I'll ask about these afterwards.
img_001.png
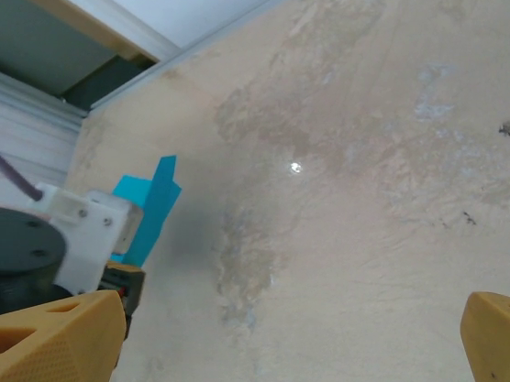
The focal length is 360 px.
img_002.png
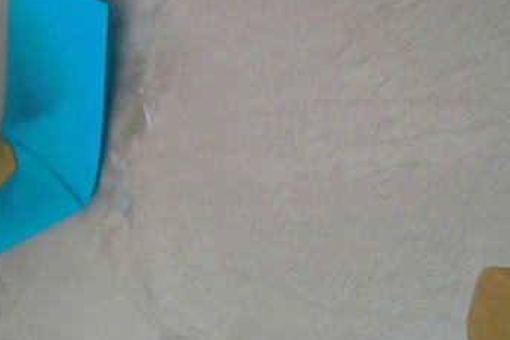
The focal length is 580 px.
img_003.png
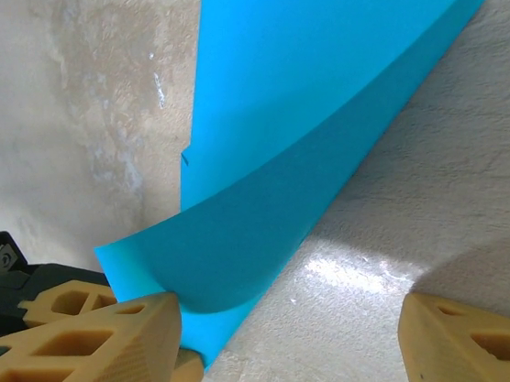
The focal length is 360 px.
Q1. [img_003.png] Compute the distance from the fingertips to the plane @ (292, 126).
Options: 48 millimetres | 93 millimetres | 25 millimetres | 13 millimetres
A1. 48 millimetres

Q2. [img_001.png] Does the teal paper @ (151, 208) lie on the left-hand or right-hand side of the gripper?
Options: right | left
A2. left

